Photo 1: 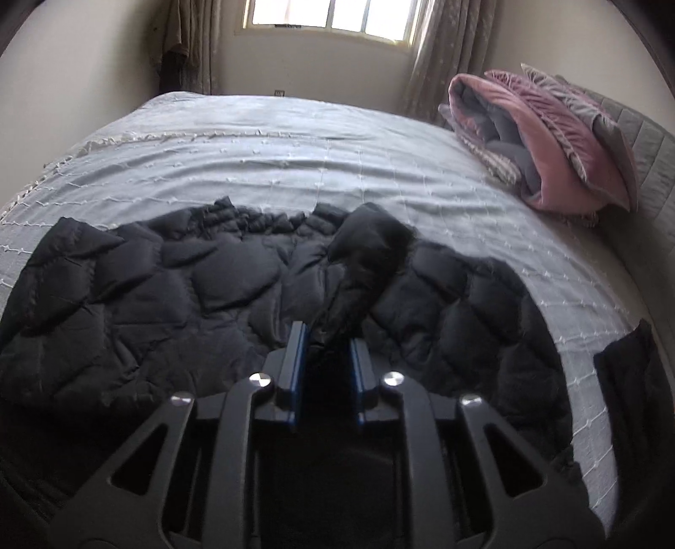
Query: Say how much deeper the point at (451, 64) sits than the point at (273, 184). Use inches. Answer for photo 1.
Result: Approximately 42.2 inches
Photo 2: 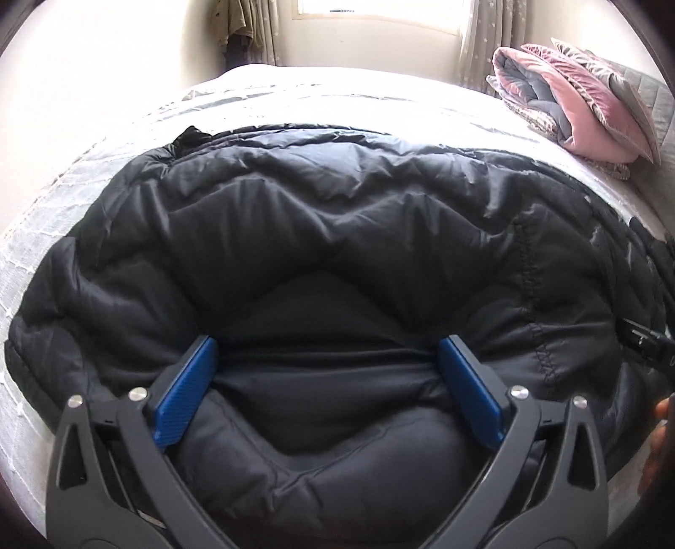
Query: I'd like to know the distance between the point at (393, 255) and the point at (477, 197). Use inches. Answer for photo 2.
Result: Approximately 2.4 inches
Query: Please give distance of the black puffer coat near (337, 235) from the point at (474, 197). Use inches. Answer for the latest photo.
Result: Approximately 3.0 inches
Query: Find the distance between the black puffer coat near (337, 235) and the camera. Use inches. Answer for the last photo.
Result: Approximately 4.1 inches
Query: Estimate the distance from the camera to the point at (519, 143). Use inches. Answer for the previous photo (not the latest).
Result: Approximately 22.1 inches
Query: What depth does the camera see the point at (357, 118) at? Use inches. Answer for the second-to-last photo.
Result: Approximately 27.4 inches
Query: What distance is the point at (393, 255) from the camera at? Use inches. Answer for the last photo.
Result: Approximately 4.1 inches
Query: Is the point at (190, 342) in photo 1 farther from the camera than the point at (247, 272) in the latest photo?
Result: Yep
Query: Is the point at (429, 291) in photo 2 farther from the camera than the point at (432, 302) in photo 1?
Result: Nope
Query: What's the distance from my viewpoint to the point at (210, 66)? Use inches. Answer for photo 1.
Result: Approximately 59.5 inches
